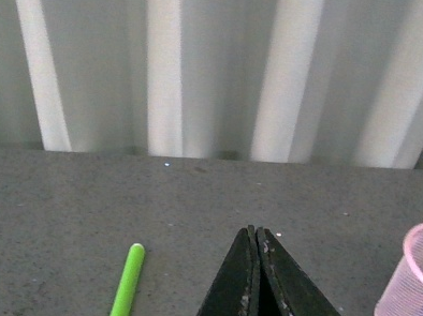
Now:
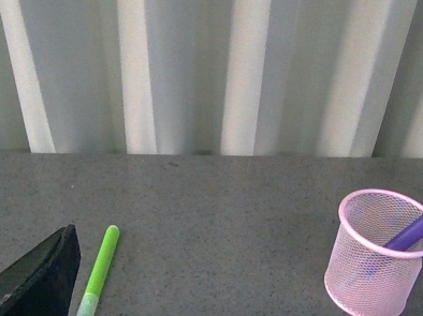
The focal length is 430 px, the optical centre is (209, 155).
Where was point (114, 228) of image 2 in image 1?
[139, 247]
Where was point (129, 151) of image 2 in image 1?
[151, 152]
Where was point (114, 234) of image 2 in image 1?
[139, 253]
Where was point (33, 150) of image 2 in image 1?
[47, 147]
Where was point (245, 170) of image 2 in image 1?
[279, 180]
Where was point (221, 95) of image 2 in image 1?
[256, 96]
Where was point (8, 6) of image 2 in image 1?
out of view
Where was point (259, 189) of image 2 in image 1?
[295, 202]
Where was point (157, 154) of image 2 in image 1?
[182, 157]
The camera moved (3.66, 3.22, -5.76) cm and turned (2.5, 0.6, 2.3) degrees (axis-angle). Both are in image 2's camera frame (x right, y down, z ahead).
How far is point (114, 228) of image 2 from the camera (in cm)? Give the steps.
In image 1: (139, 247)
Lens distortion: small
Without the rotation = (139, 247) rotated by (-2.5, -0.6, -2.3) degrees = (138, 270)
Parallax in y = 270 − 228 = 42 px
Pixels from centre = 270 − 155 = 115 px
Depth = (focal length × move down − pixels from centre × move ahead) / parallax = (430 × 3.22 − 115 × (-5.76)) / 42 = (1384.6 − (-662.4)) / 42 = 2047 / 42 = 48.7 cm
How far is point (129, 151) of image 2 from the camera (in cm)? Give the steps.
In image 1: (151, 152)
Lens distortion: small
Without the rotation = (151, 152) rotated by (-2.5, -0.6, -2.3) degrees = (147, 173)
Parallax in y = 173 − 151 = 22 px
Pixels from centre = 173 − 155 = 18 px
Depth = (focal length × move down − pixels from centre × move ahead) / parallax = (430 × 3.22 − 18 × (-5.76)) / 22 = (1384.6 − (-103.68)) / 22 = 1488.28 / 22 = 67.6 cm
